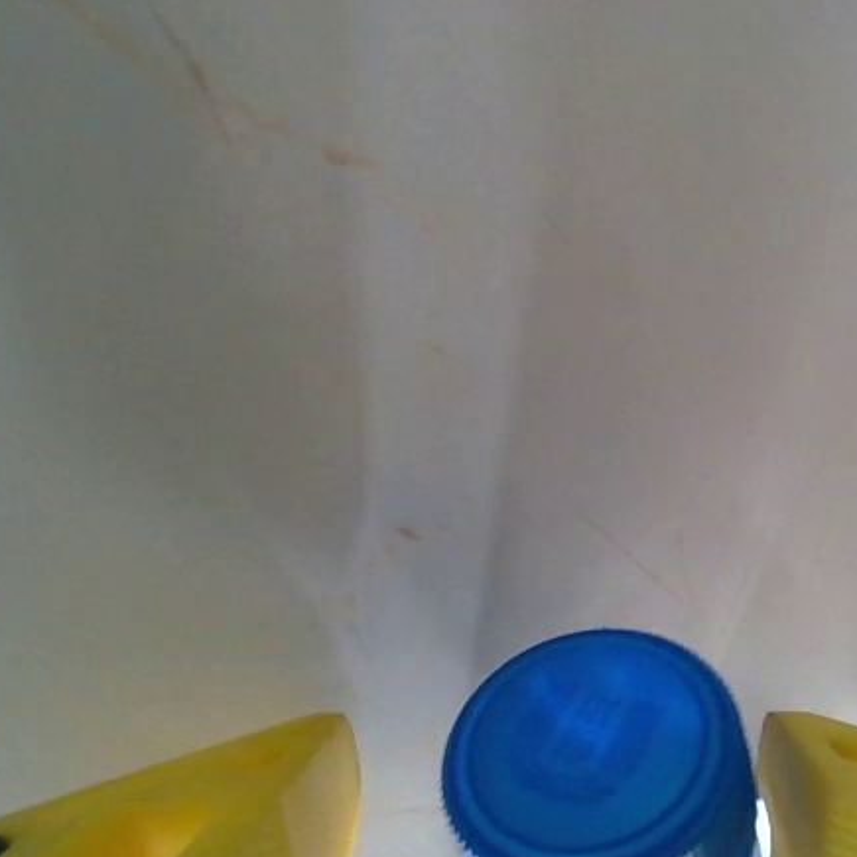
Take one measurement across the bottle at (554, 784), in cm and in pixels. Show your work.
True size: about 3.1 cm
Opposite edges: (442, 784), (753, 784)
Apparent size = 753 - 442 = 311 px
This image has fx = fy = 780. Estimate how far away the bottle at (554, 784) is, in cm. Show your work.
Depth = focal length * true size / apparent size = 780 * 3.1 / 311 = 7.8 cm
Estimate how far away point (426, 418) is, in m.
0.085
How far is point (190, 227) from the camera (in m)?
0.067
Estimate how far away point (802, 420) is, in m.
0.119
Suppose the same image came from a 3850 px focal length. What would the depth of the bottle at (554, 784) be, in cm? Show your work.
Depth = focal length * true size / apparent size = 3850 * 3.1 / 311 = 38.4 cm
